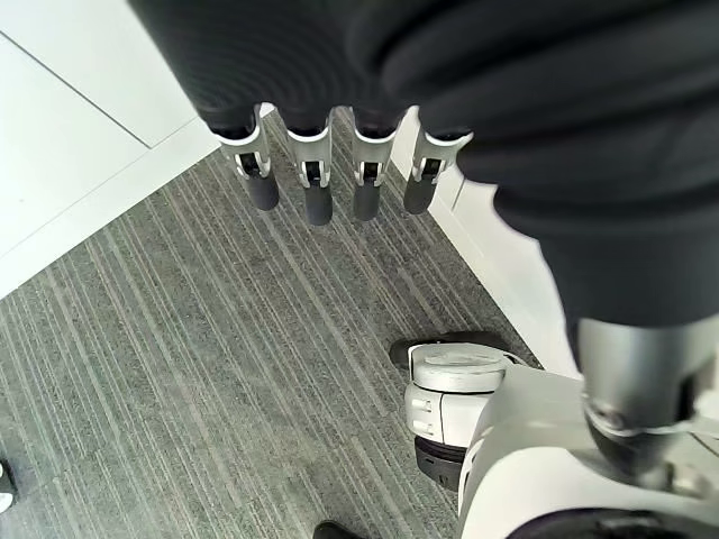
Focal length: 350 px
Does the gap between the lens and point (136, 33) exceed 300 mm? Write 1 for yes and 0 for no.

1

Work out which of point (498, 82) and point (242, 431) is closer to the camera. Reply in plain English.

Looks like point (498, 82).

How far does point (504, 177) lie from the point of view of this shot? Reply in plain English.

About 64 mm.

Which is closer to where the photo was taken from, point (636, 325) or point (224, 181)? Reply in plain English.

That would be point (636, 325).

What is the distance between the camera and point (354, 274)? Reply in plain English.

Roughly 643 mm.

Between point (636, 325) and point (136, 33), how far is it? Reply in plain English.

Around 628 mm, point to point.

